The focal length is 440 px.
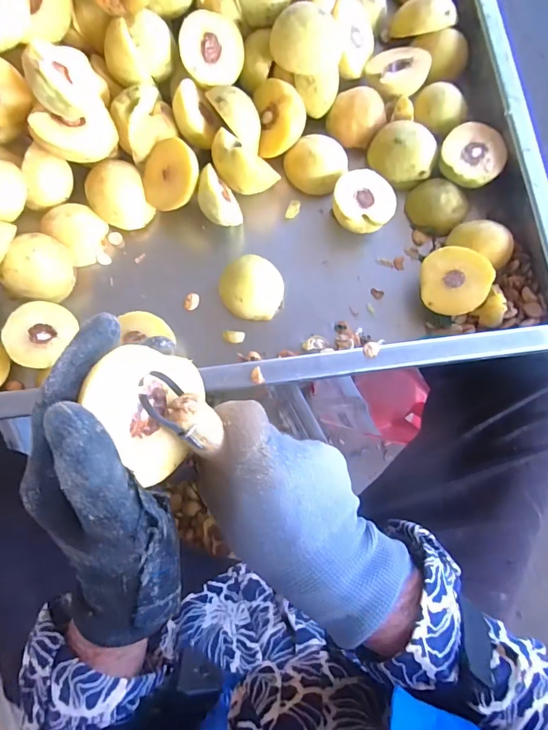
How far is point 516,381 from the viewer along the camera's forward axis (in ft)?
1.408

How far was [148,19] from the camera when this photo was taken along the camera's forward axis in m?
0.411

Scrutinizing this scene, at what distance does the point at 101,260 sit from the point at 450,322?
1.183 feet

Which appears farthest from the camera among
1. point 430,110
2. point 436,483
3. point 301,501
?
point 430,110

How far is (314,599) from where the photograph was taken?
0.223 m

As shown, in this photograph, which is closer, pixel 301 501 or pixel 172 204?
pixel 301 501

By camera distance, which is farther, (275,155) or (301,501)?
(275,155)

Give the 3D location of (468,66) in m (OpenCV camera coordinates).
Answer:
(0.224, -0.345, 0.503)

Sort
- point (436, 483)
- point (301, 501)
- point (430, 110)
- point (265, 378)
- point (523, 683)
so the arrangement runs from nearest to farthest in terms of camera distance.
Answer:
point (301, 501), point (523, 683), point (265, 378), point (436, 483), point (430, 110)

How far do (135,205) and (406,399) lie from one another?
462 millimetres

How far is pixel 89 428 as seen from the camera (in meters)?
0.181

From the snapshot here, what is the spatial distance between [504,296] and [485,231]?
0.067 meters

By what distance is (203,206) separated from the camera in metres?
0.423

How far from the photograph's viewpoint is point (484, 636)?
249mm

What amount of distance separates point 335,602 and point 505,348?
0.277m

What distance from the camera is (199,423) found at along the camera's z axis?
21.6 centimetres

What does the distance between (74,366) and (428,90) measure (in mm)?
476

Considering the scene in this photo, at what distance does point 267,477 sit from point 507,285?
349 mm

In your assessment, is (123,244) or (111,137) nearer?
(111,137)

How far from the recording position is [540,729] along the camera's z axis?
0.778 ft

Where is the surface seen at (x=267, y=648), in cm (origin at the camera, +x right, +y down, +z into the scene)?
(-0.5, 22.9, 35.2)

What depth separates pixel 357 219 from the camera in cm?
43.4

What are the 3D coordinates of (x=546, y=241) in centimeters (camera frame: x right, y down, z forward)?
(25.8, -11.7, 41.3)
